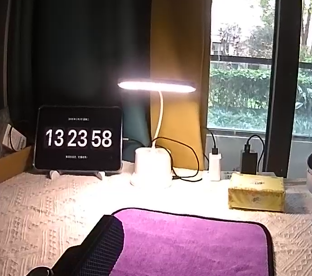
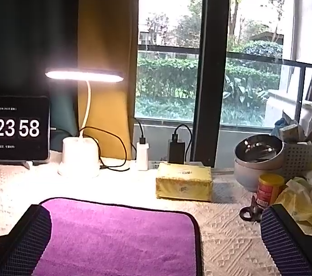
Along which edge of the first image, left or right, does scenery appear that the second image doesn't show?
left
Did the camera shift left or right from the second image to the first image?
left
